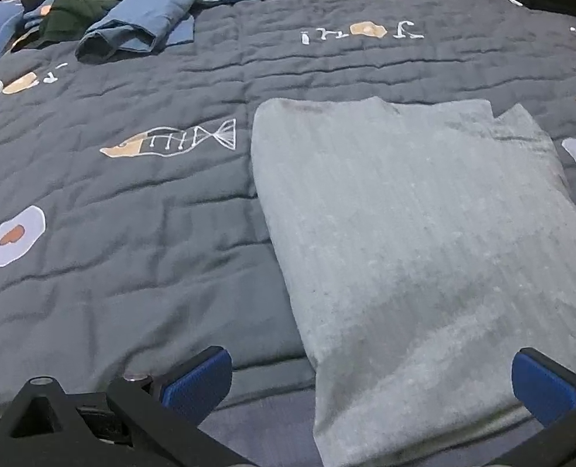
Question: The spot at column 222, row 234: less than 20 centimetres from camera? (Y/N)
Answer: N

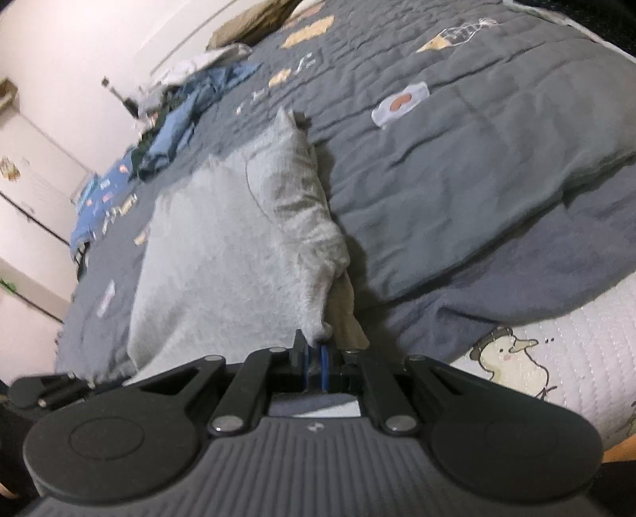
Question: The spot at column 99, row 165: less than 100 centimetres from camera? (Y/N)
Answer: N

